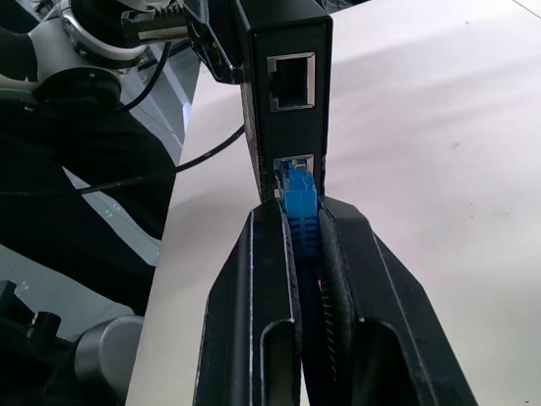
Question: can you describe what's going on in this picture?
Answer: a black gripper is holding a blue network plug at a port on a black device, with another port empty above it. the device is over a pale tabletop. off to the left there's a dark cable, part of a robot arm and what looks like someone's dark-clothed legs.

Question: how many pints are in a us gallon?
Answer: 8 pints

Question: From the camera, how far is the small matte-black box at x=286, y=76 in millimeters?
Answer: 96 mm

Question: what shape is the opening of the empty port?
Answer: roughly square

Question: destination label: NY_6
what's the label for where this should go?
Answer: the destination label is NY_6.

